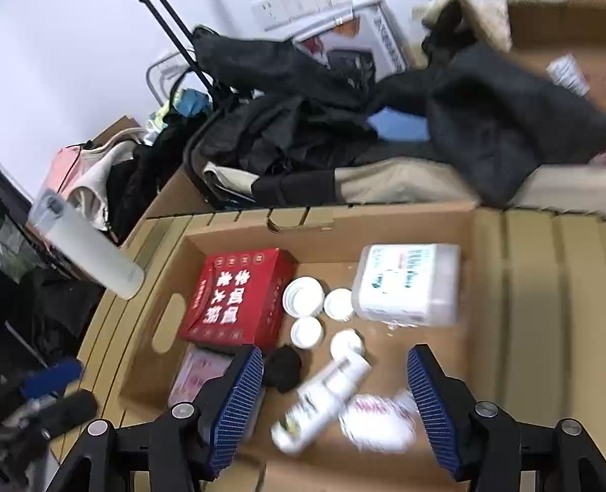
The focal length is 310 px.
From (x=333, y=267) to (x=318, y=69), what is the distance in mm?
461

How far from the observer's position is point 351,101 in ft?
1.889

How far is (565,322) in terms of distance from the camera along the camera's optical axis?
0.181 meters

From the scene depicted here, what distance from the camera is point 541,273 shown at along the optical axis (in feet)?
0.707

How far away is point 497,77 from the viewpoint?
0.673 ft

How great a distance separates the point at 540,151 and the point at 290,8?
2.275 feet

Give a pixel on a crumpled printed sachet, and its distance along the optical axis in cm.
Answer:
[378, 421], 20.3 cm

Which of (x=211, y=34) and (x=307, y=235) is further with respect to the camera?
(x=211, y=34)

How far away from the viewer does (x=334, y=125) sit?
43.6 centimetres

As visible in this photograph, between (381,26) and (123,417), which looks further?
(381,26)

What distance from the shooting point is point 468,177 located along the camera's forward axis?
0.274 metres

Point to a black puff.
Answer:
[283, 368]

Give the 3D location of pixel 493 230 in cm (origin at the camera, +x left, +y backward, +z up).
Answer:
(-18.5, -26.4, 1.9)

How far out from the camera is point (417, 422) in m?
0.192

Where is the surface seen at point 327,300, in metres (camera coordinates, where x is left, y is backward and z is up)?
(-0.022, -0.278, -0.049)

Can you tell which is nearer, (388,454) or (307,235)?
(388,454)

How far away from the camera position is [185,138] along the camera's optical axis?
2.163 feet

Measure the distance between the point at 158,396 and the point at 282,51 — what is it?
627 millimetres

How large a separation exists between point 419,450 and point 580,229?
0.259 meters
